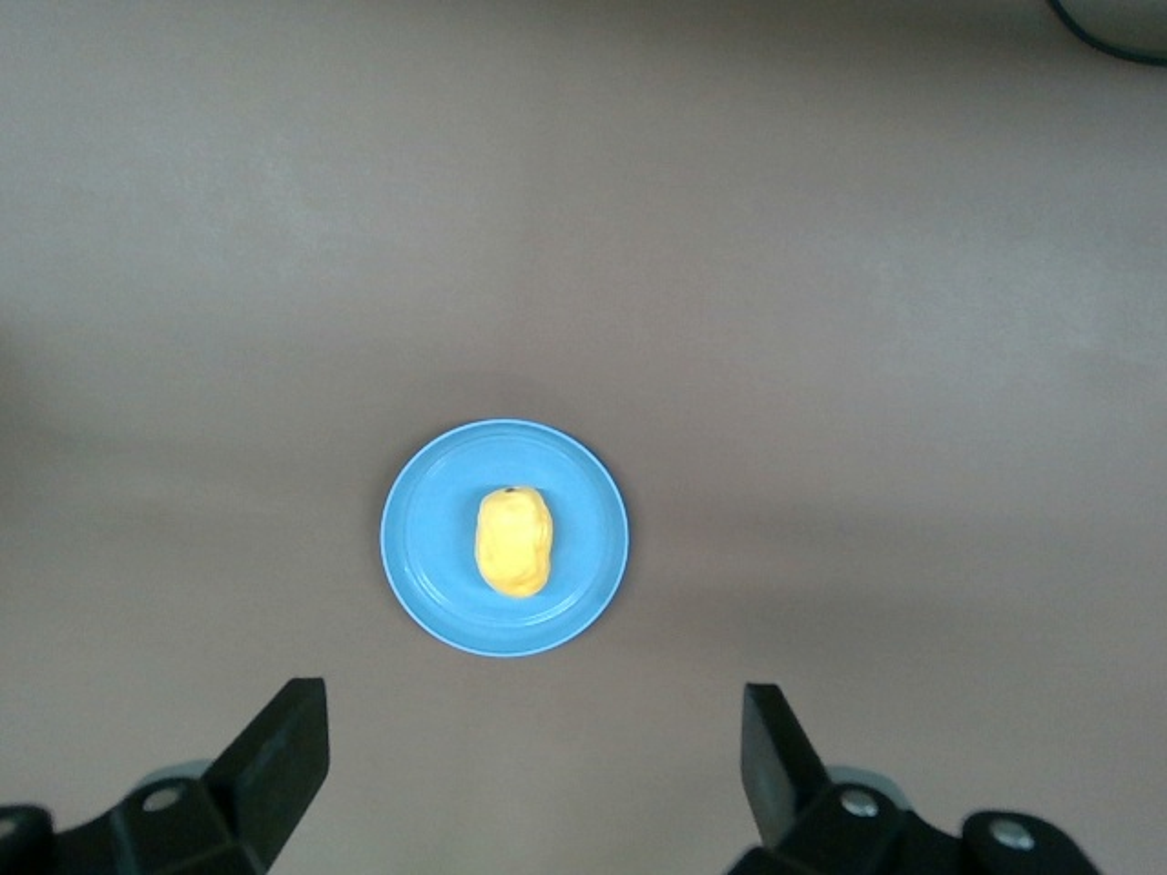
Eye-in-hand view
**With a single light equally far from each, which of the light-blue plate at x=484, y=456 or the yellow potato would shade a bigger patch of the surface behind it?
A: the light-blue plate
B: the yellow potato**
A

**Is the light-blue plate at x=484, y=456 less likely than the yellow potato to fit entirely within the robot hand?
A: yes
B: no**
A

